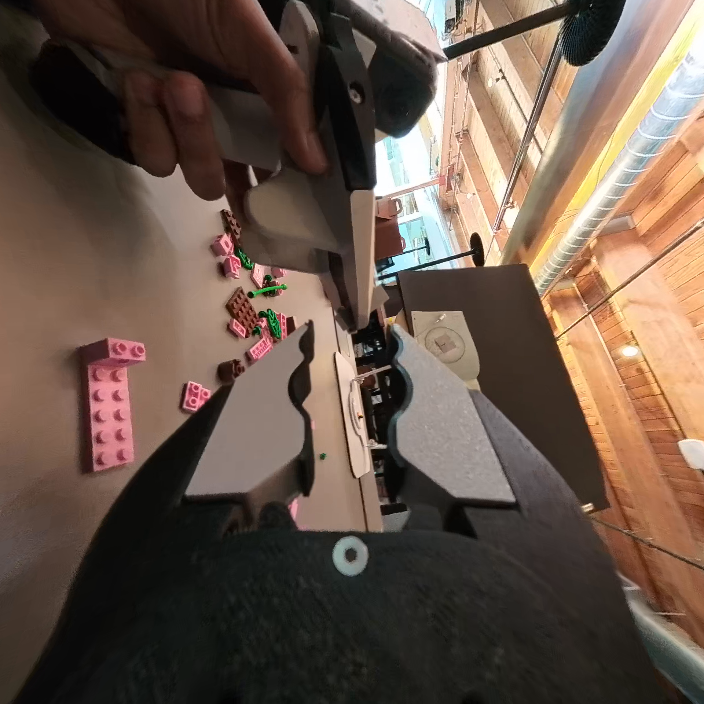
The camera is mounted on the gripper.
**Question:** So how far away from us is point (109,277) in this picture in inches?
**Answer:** About 5.3 inches.

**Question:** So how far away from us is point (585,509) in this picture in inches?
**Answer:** About 19.4 inches.

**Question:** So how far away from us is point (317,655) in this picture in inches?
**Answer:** About 1.6 inches.

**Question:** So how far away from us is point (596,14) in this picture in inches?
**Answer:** About 46.6 inches.

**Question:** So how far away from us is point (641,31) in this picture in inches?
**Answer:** About 72.8 inches.

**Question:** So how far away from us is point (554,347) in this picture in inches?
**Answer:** About 21.7 inches.

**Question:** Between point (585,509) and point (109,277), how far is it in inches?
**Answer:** About 26.8 inches.

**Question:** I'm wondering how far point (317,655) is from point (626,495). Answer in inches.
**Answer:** About 227.0 inches.

